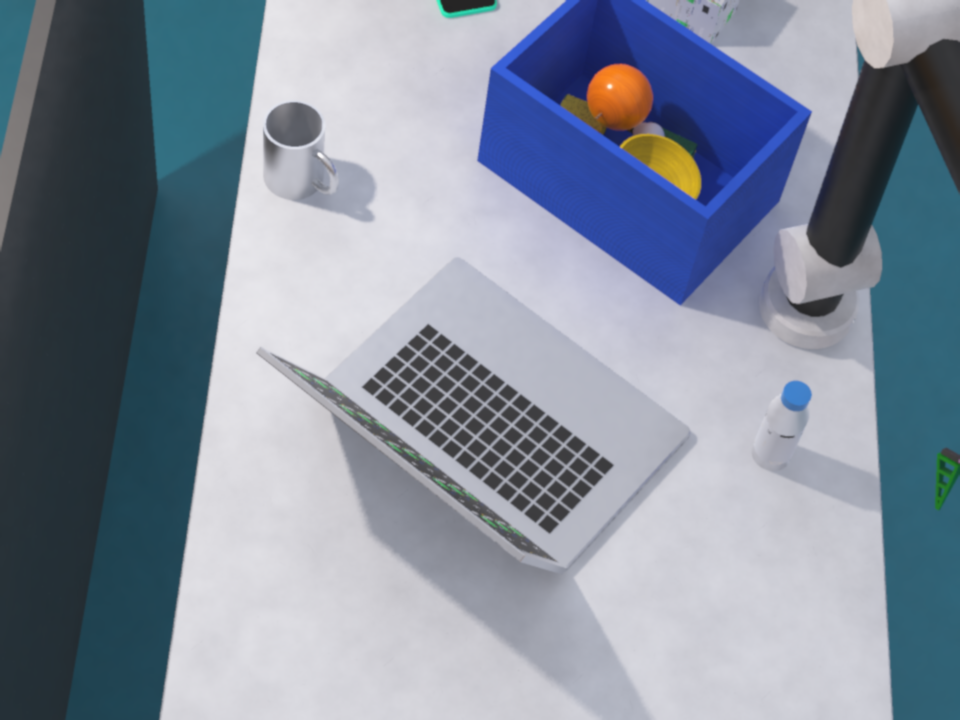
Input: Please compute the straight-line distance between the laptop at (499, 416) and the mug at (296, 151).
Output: 0.37 meters
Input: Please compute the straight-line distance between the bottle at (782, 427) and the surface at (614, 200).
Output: 0.33 meters
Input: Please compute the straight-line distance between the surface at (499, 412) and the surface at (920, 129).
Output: 1.45 meters
